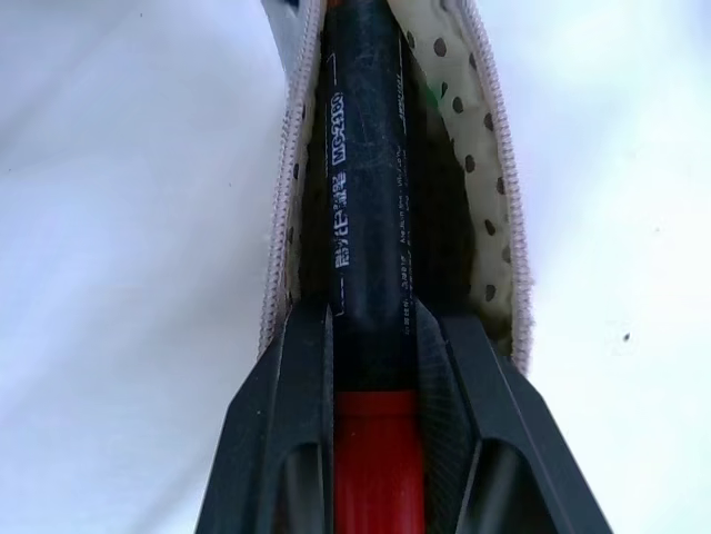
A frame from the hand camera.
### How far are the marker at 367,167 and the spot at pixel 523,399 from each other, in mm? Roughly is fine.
54 millimetres

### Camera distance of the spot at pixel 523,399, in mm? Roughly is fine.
63 millimetres

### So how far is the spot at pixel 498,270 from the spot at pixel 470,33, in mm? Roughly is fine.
48 millimetres

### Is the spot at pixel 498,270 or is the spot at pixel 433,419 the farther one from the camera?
The spot at pixel 498,270

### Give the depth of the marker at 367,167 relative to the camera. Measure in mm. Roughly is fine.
92 millimetres

